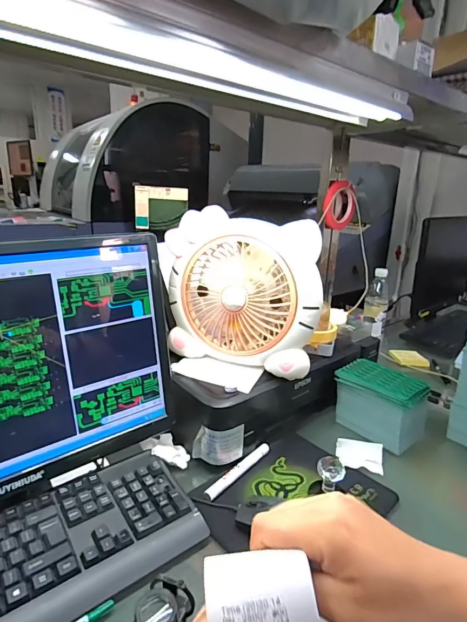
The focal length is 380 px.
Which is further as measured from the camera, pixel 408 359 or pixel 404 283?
pixel 404 283

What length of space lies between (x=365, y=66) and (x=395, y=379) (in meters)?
0.491

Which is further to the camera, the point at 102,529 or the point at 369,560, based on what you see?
the point at 102,529

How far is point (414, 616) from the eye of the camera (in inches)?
7.65

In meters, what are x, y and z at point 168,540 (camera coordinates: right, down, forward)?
(-0.077, 0.272, 0.455)

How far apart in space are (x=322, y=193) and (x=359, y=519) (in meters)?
0.841

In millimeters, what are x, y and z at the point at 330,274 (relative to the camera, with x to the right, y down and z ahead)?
(261, -100, 1034)

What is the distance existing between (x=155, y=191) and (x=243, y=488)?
2.233m

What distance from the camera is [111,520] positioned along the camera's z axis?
18.36 inches

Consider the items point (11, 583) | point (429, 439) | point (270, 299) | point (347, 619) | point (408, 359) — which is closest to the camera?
point (347, 619)

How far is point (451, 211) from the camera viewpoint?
5.610 ft

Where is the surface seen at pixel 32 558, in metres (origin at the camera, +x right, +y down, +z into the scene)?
(-0.216, 0.267, 0.413)

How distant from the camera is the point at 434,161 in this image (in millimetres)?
1646

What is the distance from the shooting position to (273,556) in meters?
0.213

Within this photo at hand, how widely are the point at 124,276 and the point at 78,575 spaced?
34.8 cm

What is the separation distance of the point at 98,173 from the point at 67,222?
0.398 metres

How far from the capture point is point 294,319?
1.958 feet

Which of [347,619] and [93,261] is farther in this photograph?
[93,261]

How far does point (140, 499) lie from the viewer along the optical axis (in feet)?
1.625

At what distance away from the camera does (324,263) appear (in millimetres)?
1028

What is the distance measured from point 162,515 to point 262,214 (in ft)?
7.431

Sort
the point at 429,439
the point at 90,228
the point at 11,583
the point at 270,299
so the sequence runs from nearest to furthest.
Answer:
the point at 11,583 → the point at 270,299 → the point at 429,439 → the point at 90,228

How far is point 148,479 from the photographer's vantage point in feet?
1.732
